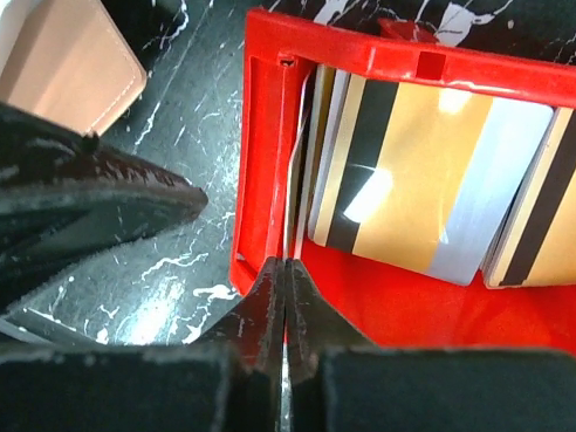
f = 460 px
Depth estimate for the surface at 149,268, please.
25.5 centimeters
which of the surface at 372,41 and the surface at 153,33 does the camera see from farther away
the surface at 153,33
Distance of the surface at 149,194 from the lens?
8.1 centimeters
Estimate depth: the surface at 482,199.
18.7 centimeters
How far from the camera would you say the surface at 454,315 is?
19.6 centimeters
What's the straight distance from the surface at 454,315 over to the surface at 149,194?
15.6 centimeters
